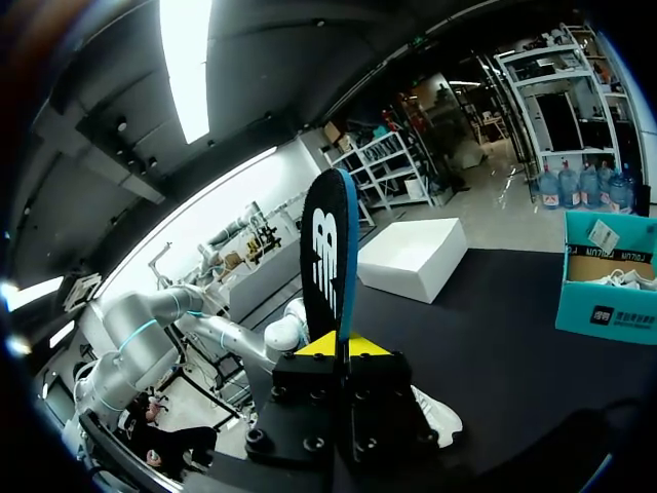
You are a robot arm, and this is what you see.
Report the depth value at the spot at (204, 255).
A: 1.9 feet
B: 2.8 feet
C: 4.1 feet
C
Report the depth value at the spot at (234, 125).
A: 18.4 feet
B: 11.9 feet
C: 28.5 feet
B
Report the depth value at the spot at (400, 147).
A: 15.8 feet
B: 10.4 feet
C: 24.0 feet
B
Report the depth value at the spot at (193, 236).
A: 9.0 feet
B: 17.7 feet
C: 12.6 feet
C
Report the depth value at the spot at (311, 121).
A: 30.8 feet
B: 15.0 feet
B
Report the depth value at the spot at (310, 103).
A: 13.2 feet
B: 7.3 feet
A
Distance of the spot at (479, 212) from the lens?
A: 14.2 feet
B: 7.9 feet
B
